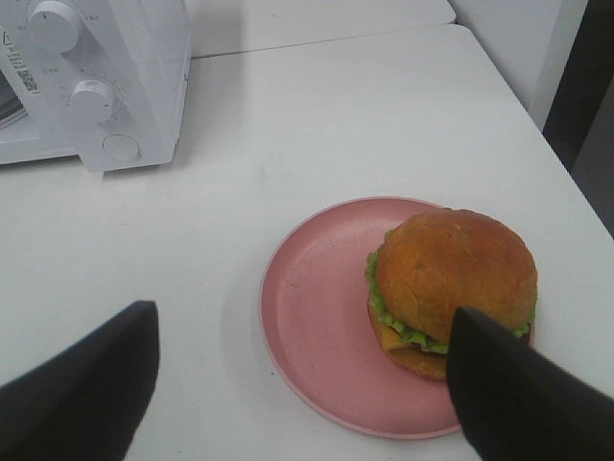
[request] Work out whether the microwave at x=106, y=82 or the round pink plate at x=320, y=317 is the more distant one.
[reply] The microwave
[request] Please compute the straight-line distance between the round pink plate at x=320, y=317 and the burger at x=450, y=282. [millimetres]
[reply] 124 mm
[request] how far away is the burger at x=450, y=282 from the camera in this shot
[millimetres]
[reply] 299 mm
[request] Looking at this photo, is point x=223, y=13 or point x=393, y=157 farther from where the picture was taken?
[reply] Point x=223, y=13
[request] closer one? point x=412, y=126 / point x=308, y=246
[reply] Point x=308, y=246
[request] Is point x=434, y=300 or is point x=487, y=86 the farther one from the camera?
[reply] Point x=487, y=86
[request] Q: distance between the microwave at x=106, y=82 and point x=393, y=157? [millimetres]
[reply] 293 mm
